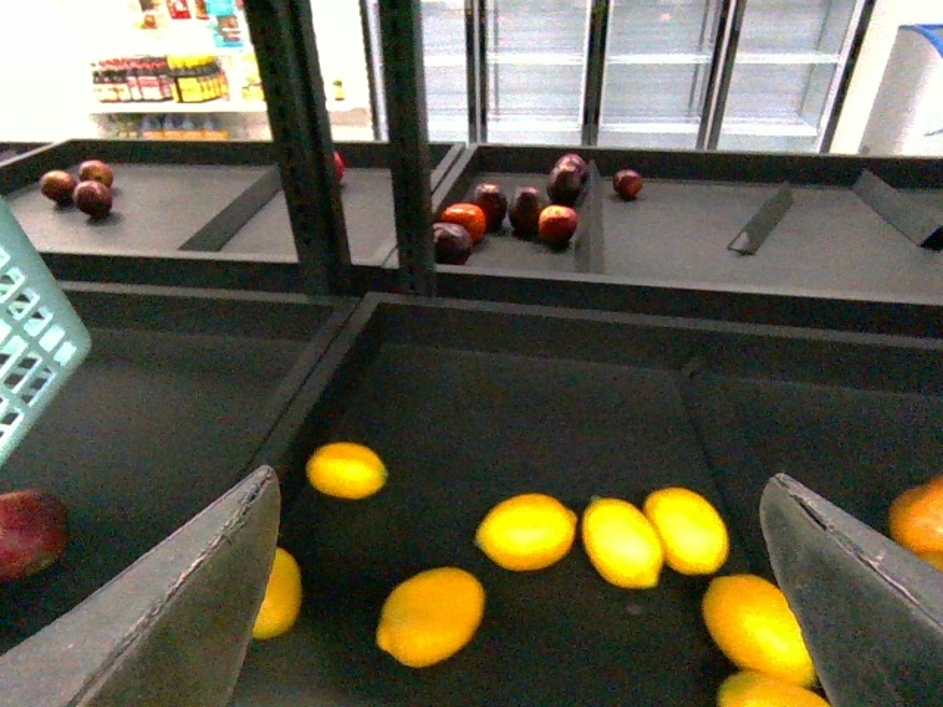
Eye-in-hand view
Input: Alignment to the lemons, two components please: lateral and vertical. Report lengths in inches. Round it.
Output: right 2 inches; down 13 inches
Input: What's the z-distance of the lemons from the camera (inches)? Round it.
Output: roughly 20 inches
